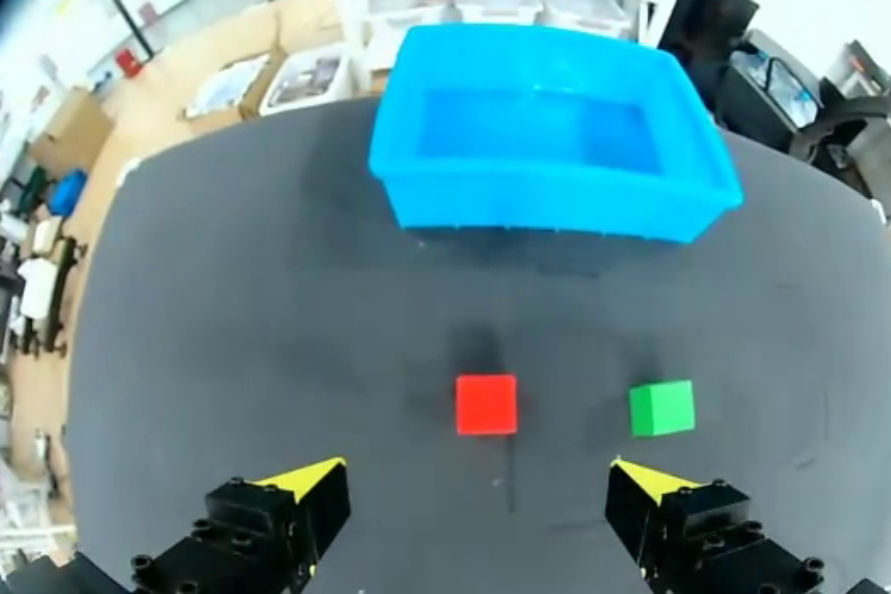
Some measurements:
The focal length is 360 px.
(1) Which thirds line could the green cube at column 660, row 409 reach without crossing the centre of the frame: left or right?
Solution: right
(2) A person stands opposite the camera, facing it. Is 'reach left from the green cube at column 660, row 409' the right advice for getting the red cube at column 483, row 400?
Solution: no
